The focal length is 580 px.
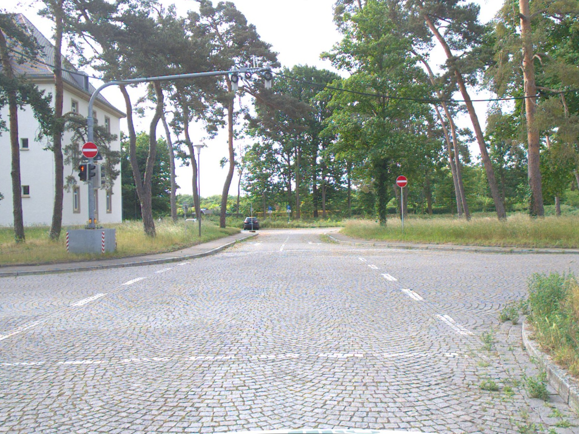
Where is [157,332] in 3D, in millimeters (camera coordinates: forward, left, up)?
(7853, 1754, -1469)

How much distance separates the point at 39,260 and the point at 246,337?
1528cm

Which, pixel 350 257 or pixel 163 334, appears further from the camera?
pixel 350 257

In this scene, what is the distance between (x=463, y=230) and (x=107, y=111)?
41.6 metres

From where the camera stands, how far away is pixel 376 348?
6584 mm

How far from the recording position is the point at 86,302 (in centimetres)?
1096

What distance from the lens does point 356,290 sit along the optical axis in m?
11.4

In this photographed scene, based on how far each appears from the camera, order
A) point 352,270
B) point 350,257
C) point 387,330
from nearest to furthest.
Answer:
point 387,330, point 352,270, point 350,257

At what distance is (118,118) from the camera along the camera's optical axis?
202 feet

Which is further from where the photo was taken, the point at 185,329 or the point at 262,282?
the point at 262,282

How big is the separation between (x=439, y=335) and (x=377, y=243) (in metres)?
22.8

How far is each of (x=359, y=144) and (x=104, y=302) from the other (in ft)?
79.2

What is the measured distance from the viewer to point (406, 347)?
263 inches

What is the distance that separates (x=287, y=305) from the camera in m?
9.79

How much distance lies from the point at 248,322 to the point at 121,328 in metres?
1.77

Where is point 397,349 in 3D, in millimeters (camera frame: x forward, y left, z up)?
(6606, -1227, -1429)

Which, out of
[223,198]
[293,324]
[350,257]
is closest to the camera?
[293,324]

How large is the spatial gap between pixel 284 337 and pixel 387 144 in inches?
1044

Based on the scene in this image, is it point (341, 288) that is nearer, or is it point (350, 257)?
point (341, 288)

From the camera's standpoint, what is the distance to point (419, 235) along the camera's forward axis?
29.5 metres

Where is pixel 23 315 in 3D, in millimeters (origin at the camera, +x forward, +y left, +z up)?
(9754, 4389, -1549)

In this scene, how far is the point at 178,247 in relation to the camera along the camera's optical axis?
27276 millimetres

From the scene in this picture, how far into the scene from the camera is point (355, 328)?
7.85 m
